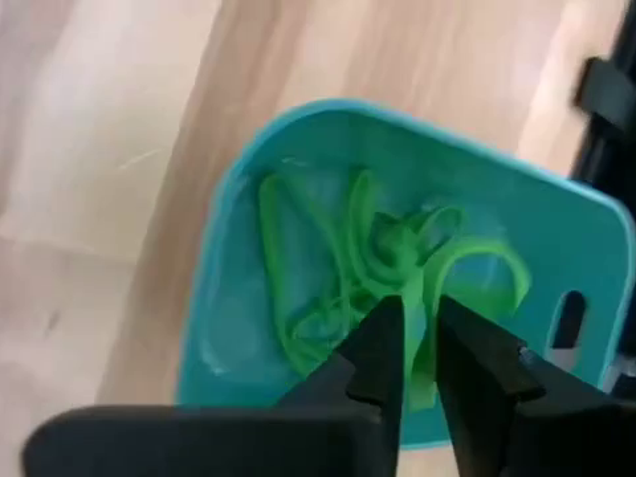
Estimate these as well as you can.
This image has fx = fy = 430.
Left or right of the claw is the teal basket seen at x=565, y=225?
Right, as far as I can tell.

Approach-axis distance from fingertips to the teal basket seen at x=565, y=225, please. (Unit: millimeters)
Estimated 67 mm.

